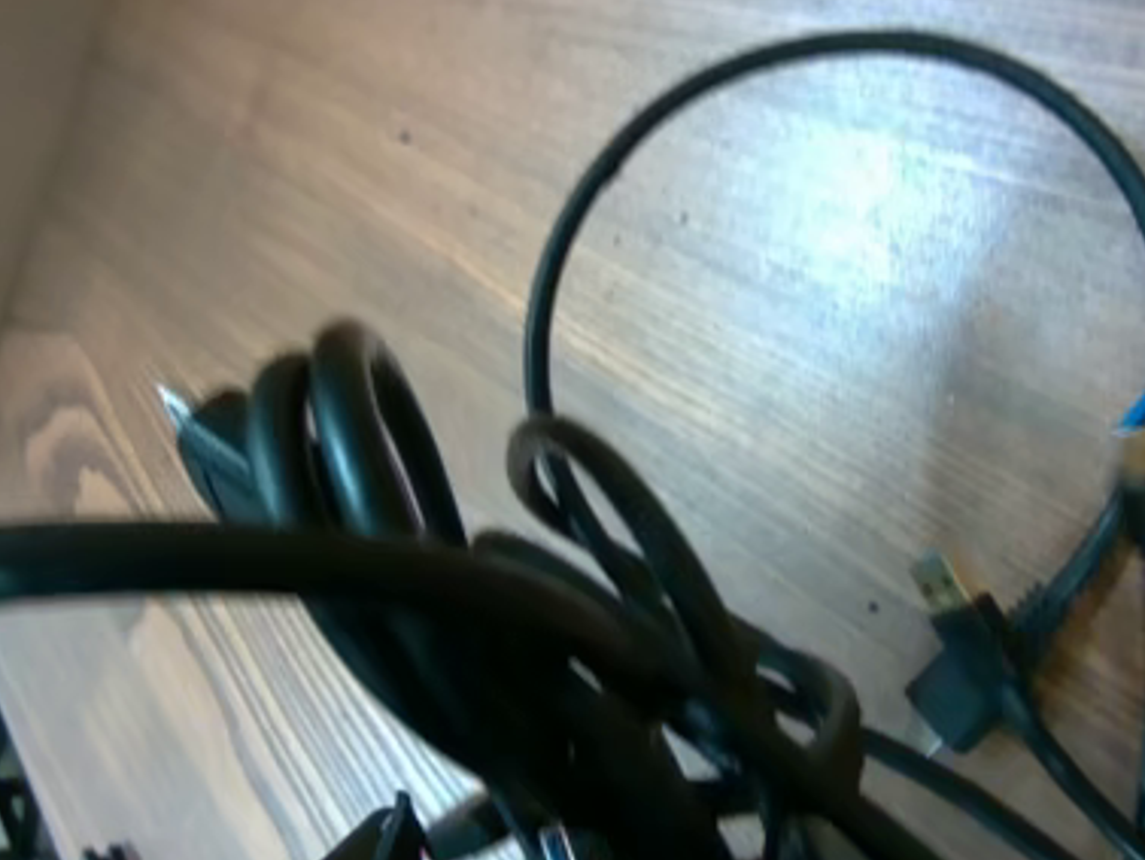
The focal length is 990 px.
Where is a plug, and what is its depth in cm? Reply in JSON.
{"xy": [955, 691], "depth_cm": 24.0}
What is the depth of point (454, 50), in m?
0.41
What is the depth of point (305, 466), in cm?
9.7
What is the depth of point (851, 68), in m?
0.28
